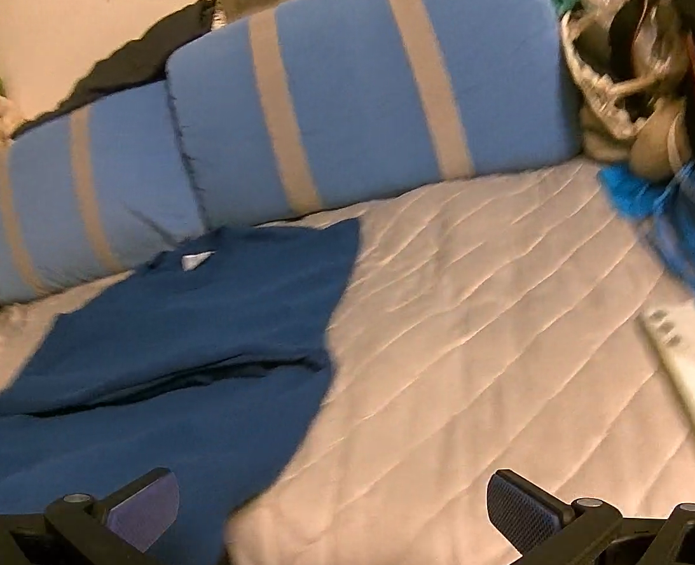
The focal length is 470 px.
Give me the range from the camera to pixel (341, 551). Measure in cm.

That's 25.4 centimetres.

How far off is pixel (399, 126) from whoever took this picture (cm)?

Around 61.7 centimetres.

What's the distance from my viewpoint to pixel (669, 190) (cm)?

Around 40.8 centimetres.

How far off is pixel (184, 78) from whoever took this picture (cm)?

Roughly 68.1 centimetres from the viewpoint.

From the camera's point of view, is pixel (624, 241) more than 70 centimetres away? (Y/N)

N

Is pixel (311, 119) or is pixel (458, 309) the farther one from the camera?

Pixel (311, 119) is the farther one.

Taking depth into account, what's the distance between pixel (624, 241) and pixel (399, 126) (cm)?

Close to 32.9 centimetres.

